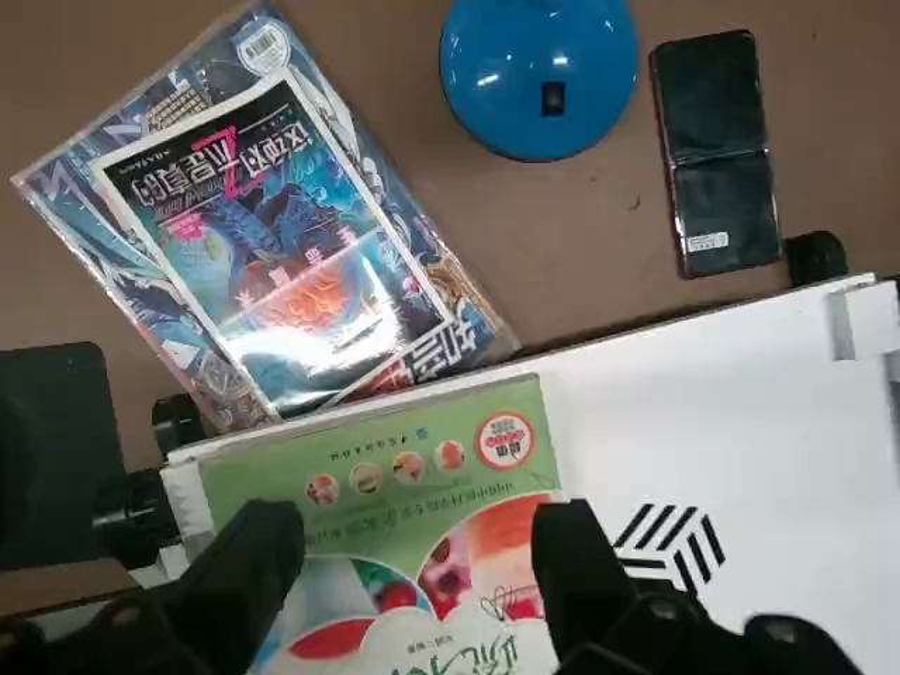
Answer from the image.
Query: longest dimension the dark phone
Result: 167 millimeters.
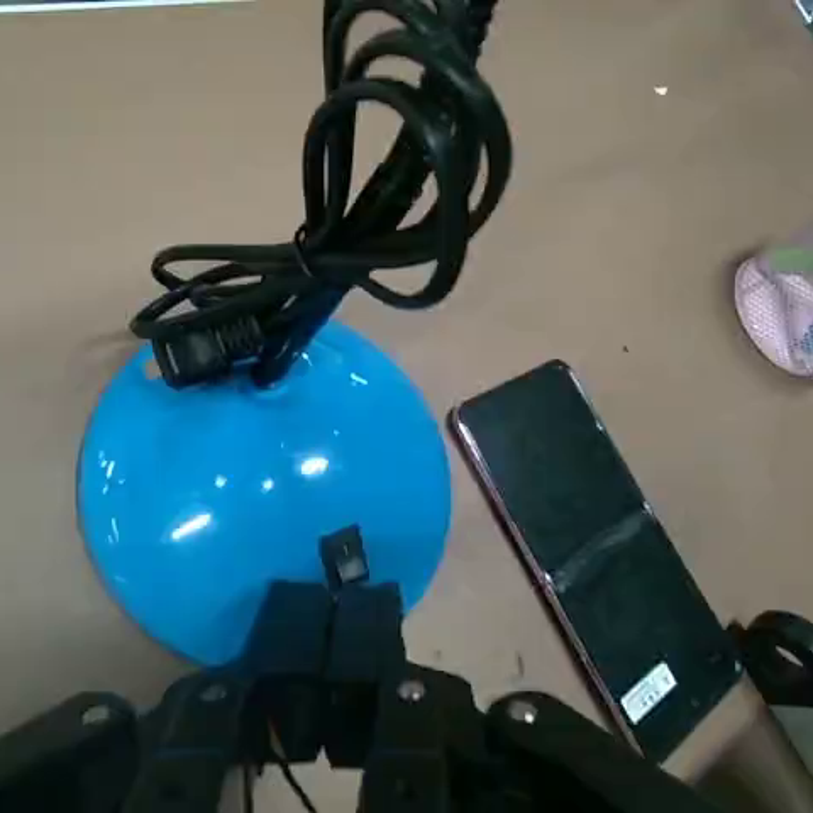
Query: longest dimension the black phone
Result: 168 millimeters.
